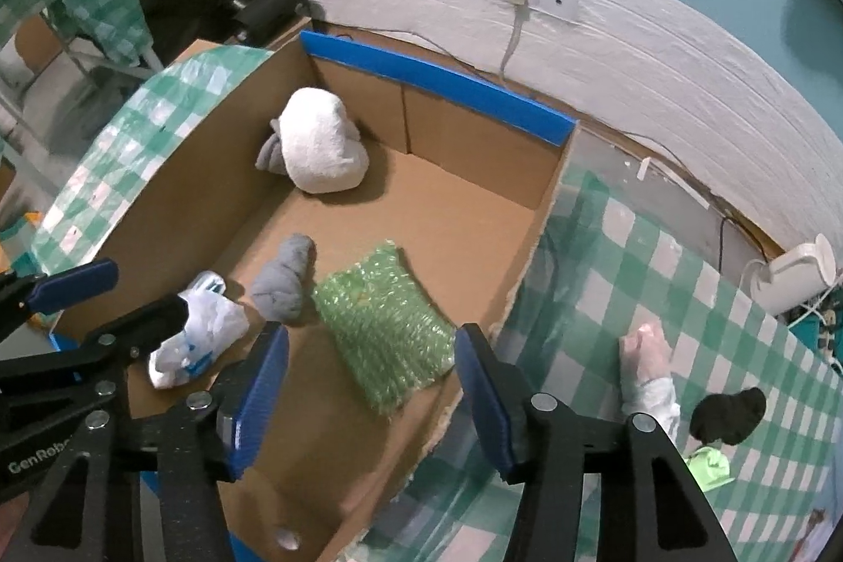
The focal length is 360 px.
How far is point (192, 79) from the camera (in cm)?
41.4
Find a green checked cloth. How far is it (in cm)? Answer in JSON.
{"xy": [605, 269], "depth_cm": 24.2}
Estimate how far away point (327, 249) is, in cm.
29.8
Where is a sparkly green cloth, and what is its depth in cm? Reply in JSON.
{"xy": [393, 341], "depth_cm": 24.5}
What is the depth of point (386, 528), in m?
0.194
